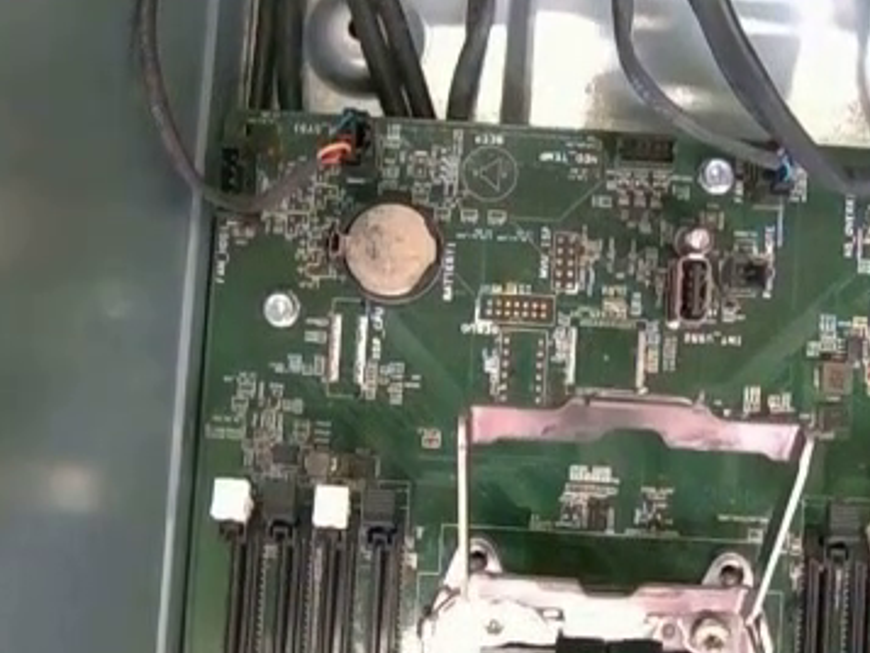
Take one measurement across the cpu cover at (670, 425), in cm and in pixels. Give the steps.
True span ≈ 7.3 cm
Opposite edges: (469, 414), (797, 432)
Span in pixels = sqrt((797 - 469)^2 + (432 - 414)^2) = 328 px
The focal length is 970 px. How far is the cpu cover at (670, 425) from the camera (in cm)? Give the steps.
Distance = focal length * true span / span in pixels = 970 * 7.3 / 328 = 21.6 cm
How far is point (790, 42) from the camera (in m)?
0.23
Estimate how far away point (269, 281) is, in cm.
21.4
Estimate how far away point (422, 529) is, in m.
0.21
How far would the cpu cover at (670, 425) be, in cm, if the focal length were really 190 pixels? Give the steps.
Distance = focal length * true span / span in pixels = 190 * 7.3 / 328 = 4.2 cm
